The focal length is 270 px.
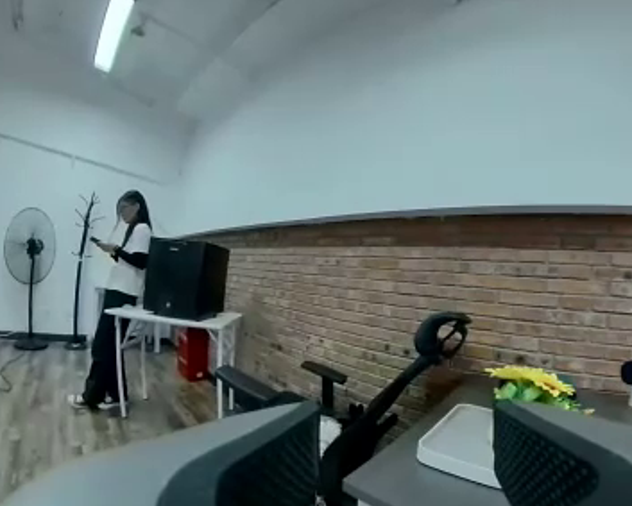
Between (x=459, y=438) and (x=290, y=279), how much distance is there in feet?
4.678

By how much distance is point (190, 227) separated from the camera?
2863 millimetres

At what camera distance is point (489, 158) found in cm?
85.9

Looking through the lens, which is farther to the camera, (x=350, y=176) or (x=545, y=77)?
(x=350, y=176)

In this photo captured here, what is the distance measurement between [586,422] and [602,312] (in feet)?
3.424

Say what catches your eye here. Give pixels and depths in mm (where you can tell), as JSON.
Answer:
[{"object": "tray", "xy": [459, 449], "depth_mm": 378}, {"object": "person", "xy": [120, 295]}]

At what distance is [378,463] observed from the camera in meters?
0.388

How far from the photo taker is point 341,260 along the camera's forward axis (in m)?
1.482

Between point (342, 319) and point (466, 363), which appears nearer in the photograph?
point (466, 363)

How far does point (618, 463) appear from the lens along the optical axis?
21mm

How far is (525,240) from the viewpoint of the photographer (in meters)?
0.819

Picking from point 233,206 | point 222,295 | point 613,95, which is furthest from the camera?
point 233,206

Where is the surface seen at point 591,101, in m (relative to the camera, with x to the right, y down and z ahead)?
(0.938, -0.613, 0.589)

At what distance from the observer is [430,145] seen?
1057mm

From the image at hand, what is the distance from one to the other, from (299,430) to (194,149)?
12.653 feet

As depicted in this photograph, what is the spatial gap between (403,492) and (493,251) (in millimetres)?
918

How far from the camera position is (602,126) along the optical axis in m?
0.558

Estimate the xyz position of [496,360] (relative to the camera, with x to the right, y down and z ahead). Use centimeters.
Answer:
(66.4, 41.4, 81.8)
